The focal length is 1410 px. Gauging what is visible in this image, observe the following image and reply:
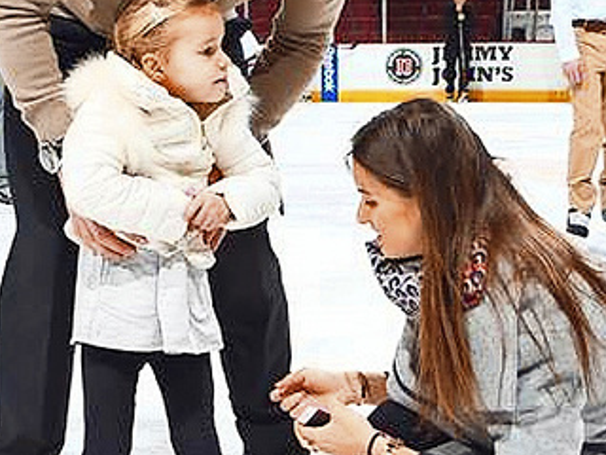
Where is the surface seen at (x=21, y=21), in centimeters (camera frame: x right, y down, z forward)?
(-35, -25, 174)

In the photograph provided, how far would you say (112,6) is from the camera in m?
1.84

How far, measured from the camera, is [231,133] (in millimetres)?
1846

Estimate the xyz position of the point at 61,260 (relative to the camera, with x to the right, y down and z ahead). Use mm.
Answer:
(-321, 44, 1871)

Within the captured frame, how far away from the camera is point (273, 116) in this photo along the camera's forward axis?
2.07m

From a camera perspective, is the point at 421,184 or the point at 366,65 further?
the point at 366,65

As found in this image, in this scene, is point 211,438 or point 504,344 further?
point 211,438

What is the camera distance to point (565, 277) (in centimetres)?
158

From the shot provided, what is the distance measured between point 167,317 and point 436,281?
1.29ft

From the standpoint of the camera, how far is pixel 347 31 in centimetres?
1656

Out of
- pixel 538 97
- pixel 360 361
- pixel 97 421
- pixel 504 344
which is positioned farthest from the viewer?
pixel 538 97

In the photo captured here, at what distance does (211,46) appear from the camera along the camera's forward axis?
1773 mm

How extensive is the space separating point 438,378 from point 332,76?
12.6 metres

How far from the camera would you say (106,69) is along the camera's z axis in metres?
1.76

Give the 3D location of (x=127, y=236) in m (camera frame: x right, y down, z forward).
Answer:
(-0.22, 0.01, 1.74)

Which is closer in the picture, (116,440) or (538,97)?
(116,440)

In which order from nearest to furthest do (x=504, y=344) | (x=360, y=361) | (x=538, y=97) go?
(x=504, y=344)
(x=360, y=361)
(x=538, y=97)

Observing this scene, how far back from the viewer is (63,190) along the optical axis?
1.76 metres

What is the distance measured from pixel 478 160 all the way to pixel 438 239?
0.34 ft

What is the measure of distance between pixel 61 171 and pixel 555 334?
2.10 ft

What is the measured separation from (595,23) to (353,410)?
377 cm

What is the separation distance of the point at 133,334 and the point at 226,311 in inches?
6.9

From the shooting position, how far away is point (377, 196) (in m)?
1.62
